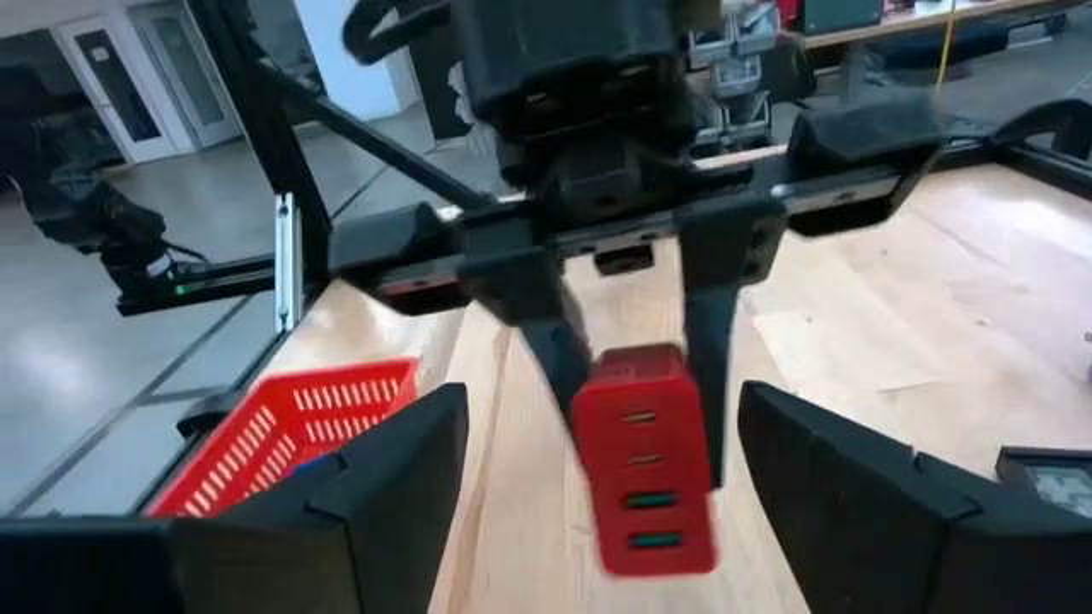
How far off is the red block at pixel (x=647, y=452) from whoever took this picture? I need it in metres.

0.121 metres.

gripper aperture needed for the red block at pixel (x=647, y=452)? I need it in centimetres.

2.7 centimetres.

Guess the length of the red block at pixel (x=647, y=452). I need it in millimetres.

53 millimetres.

